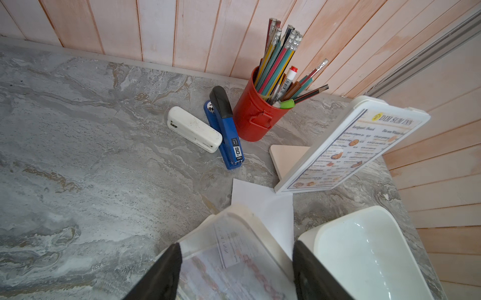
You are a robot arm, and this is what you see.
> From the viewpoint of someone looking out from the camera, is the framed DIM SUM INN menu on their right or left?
Right.
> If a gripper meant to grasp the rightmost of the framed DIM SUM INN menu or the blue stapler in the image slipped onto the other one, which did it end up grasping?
The blue stapler.
